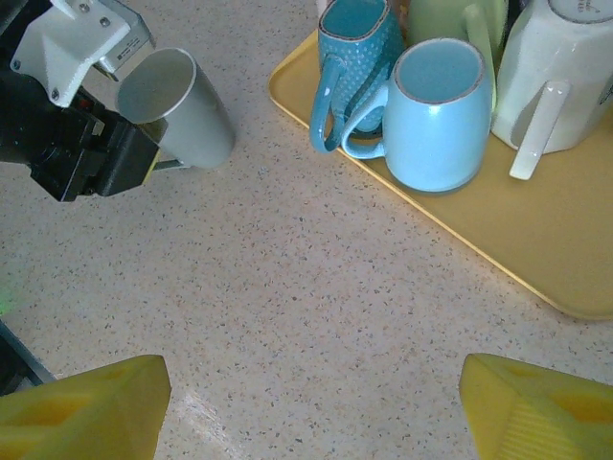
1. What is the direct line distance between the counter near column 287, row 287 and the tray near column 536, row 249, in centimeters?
~20.2 centimeters
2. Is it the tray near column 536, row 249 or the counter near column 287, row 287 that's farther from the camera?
The counter is further.
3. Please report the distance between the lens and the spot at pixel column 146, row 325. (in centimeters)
Approximately 36.0 centimeters.
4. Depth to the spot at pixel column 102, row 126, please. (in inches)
10.2 inches from the camera.
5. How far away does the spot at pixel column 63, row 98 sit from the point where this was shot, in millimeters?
About 235 millimeters.
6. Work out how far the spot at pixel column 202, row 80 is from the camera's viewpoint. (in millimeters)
The spot at pixel column 202, row 80 sits about 322 millimeters away.
